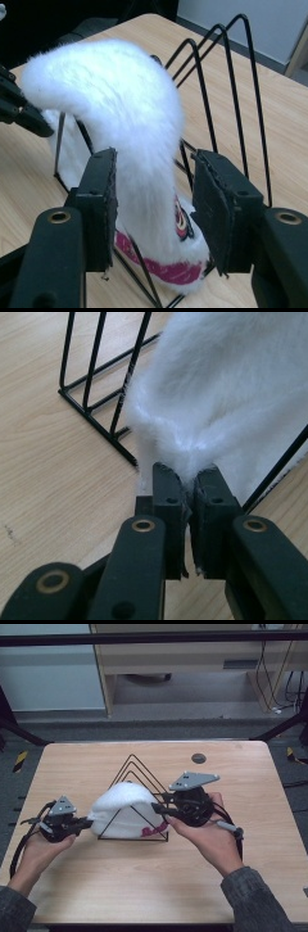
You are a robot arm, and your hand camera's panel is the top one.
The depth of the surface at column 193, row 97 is 42.8 cm.
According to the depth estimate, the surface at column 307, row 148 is 37.2 cm from the camera.
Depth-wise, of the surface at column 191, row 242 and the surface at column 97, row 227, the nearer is the surface at column 97, row 227.
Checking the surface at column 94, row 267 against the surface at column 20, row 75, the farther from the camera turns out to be the surface at column 20, row 75.
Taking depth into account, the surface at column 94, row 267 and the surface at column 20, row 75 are 45.5 cm apart.
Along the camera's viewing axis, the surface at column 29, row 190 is 31.2 cm out.
